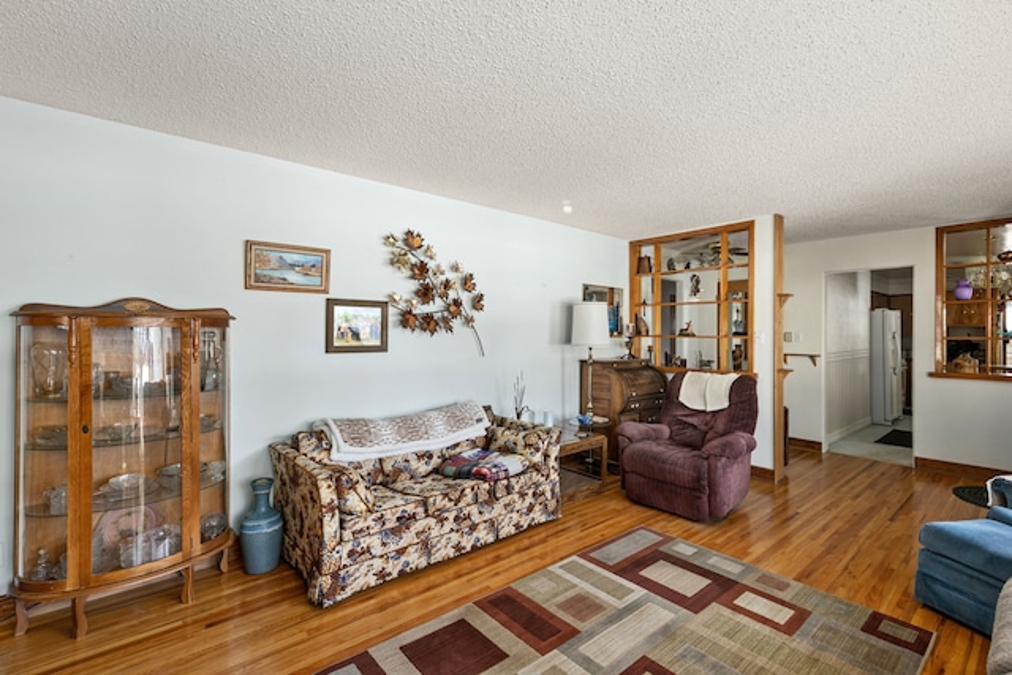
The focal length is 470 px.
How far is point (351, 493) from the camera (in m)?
2.39
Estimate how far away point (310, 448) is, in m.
2.80
